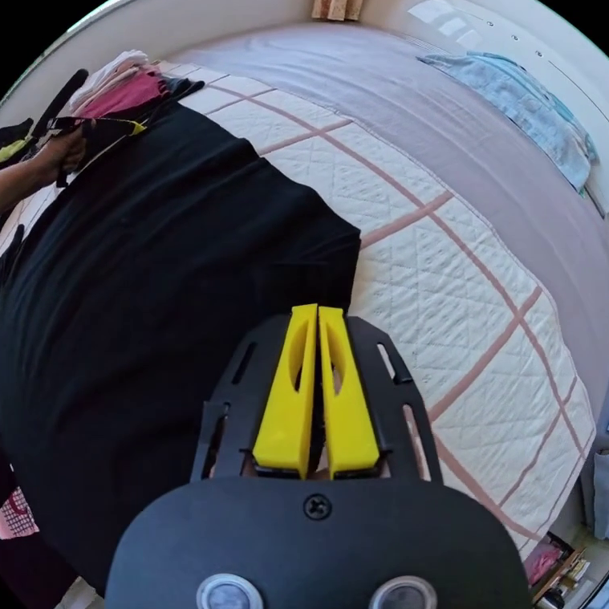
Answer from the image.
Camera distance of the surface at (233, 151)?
Approximately 8.8 in.

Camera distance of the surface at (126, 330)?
Approximately 6.8 in.

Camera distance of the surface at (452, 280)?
Approximately 7.8 in.

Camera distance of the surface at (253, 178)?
Approximately 8.6 in.

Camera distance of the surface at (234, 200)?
Approximately 8.2 in.

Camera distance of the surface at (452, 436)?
Approximately 6.0 in.

